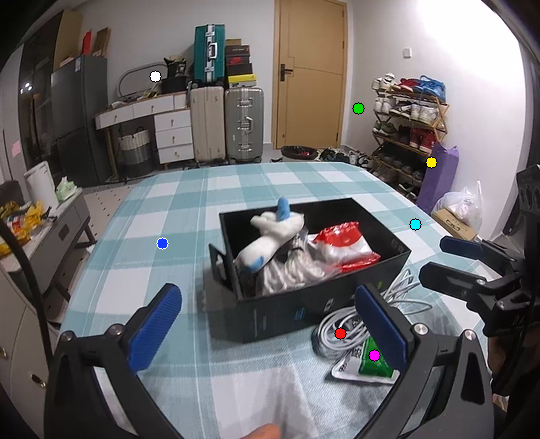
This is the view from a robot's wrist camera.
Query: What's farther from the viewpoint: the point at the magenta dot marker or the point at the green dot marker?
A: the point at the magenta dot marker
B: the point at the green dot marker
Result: B
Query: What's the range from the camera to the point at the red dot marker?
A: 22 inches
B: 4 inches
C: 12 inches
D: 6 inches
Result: D
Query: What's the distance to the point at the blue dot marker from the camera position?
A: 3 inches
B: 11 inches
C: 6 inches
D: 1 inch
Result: B
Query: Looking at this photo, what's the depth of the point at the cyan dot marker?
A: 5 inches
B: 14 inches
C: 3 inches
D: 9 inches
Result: B
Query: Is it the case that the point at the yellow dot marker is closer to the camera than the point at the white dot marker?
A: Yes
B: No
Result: A
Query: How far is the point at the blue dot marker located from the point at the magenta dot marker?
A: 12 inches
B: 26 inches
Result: A
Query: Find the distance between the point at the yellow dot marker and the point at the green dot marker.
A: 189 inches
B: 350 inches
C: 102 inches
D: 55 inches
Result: D
